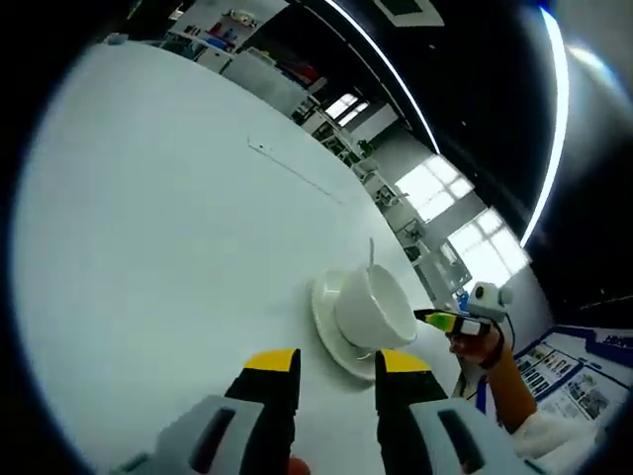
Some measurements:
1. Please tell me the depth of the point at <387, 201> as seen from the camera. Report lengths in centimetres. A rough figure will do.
About 449 centimetres.
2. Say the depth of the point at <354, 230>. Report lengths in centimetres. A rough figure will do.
Somewhere near 50 centimetres.
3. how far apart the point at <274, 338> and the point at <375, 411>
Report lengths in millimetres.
Estimated: 153 millimetres.
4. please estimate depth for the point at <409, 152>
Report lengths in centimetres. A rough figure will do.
Depth: 536 centimetres.
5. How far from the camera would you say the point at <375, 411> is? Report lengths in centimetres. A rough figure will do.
Around 19 centimetres.
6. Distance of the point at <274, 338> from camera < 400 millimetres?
yes
